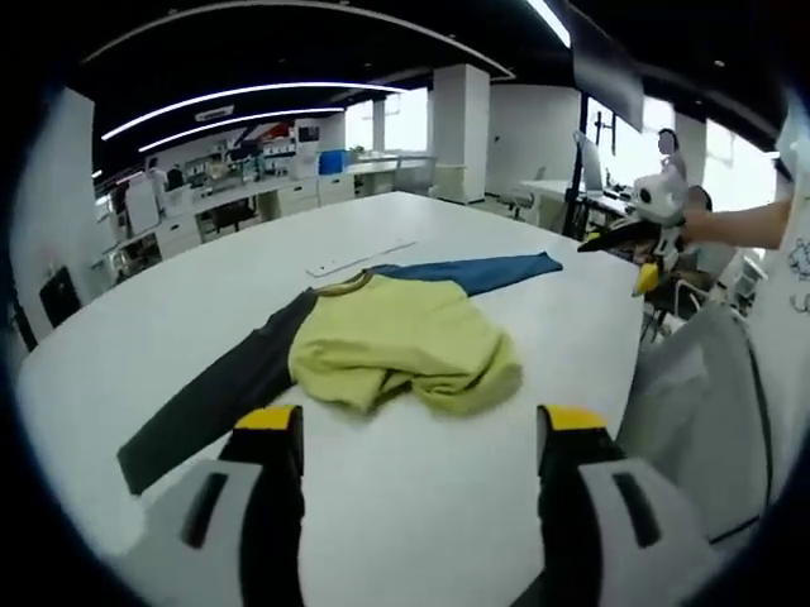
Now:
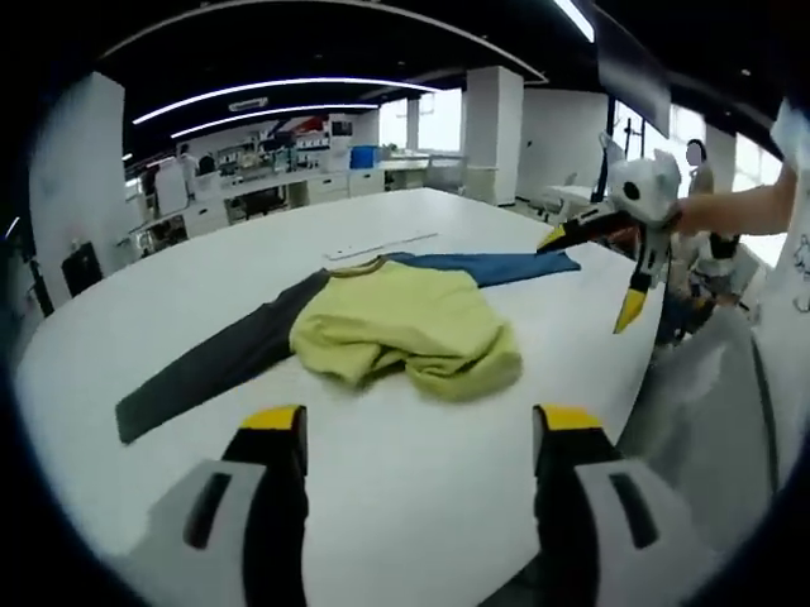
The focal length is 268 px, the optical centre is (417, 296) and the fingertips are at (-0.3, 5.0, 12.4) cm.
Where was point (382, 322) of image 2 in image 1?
[382, 343]
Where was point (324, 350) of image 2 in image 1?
[326, 377]
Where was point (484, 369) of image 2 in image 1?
[489, 383]
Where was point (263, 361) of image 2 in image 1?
[265, 395]
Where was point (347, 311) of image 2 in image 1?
[343, 334]
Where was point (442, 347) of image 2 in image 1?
[447, 365]
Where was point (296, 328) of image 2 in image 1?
[293, 354]
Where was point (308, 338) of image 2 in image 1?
[306, 364]
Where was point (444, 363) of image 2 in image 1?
[452, 381]
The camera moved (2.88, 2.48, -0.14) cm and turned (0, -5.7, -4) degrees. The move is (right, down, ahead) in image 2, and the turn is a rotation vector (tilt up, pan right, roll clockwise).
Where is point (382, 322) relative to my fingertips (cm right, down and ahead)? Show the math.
Match in image 1: (382, 343)
Lens distortion: small
Without the rotation = (382, 343) rotated by (0, 5.7, 4) degrees = (406, 341)
Parallax in x = 406 - 382 = 24 px
Pixels from centre = 406 - 417 = -11 px
Depth = (focal length × move right - pixels from centre × move ahead) / parallax = (268 × 2.88 - (-11) × (-0.14)) / 24 = (771.84 - 1.54) / 24 = 770.3 / 24 = 32.1 cm
Right of the camera = (x - centre x) × depth / focal length = (382 - 417) × 32.1 / 268 = -4.2 cm
Down from the camera = (y - centre y) × depth / focal length = (322 - 296) × 32.1 / 268 = 3.1 cm
From the fingertips = (right, down, depth) - fingertips = (-4.2, 3.1, 32.1) - (-0.3, 5.0, 12.4) = (-3.9, -1.9, 19.7) cm
Between the fingers? no
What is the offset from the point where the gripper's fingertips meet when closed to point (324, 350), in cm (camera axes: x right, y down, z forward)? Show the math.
Match in image 1: (326, 377)
Lens distortion: too large to triangulate
Depth by eye ≈ 30.8 cm
Right of the camera ≈ -11.3 cm
Down from the camera ≈ 6.7 cm
From the fingertips = (right, down, depth) - fingertips = (-11.3, 6.7, 30.8) - (-0.3, 5.0, 12.4) = (-11.0, 1.7, 18.4) cm
Between the fingers? no
